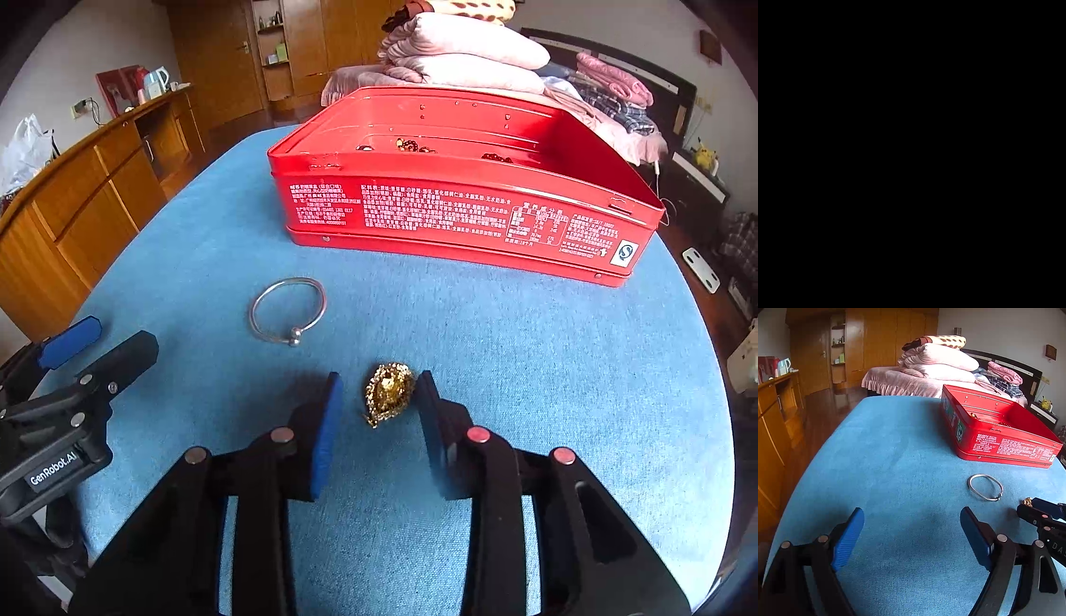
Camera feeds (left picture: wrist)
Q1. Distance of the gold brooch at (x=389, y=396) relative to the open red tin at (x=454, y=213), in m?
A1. 0.10 metres

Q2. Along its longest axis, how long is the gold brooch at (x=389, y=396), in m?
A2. 0.03 metres

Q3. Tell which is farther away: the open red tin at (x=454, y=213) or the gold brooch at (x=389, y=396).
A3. The open red tin

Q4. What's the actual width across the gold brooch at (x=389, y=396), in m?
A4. 0.02 metres

